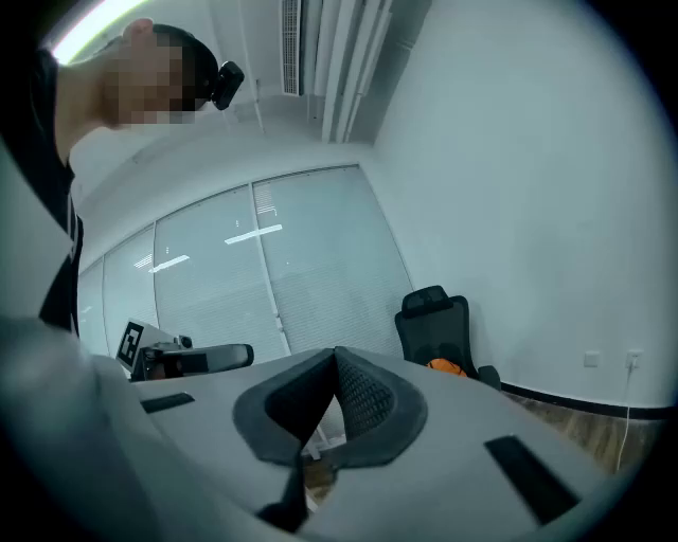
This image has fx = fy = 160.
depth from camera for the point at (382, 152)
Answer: Estimated at 1.48 m.
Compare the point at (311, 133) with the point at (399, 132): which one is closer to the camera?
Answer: The point at (399, 132) sits closer.
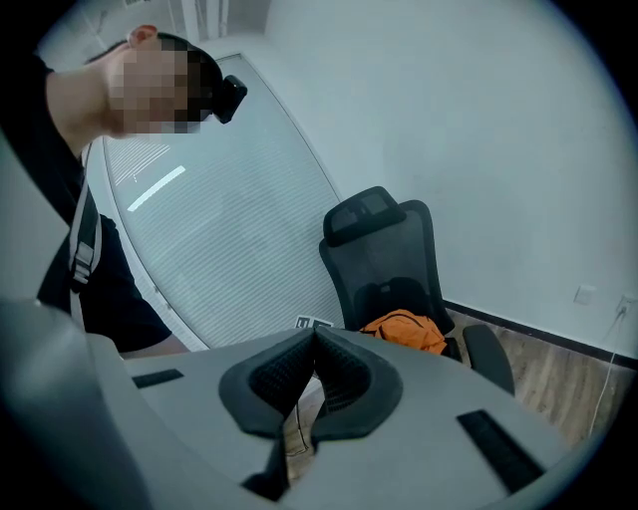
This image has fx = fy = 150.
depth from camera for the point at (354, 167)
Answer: Estimated at 0.79 m.
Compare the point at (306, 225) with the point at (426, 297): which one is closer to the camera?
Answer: The point at (426, 297) sits closer.
